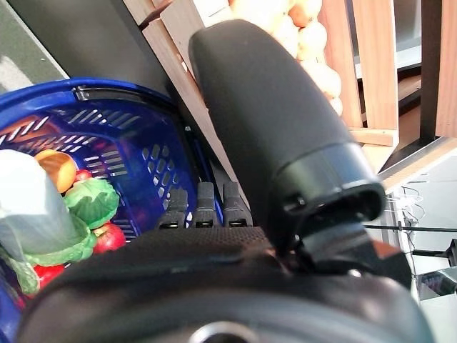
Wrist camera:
Operator: How should the cabbage located at (93,199) be displaced, using the camera's left/right, up/down and forward/back directions, so that it sits where the basket located at (121,130) is?
(A) right 2.6 inches, up 4.9 inches, back 1.0 inches (B) left 2.6 inches, down 4.9 inches, back 1.0 inches (C) left 2.6 inches, up 4.9 inches, back 1.0 inches (D) right 2.6 inches, down 4.9 inches, back 1.0 inches
Robot: (A)
Operator: Does the cabbage have a width above 2 inches?
(A) No (B) Yes
Robot: (B)
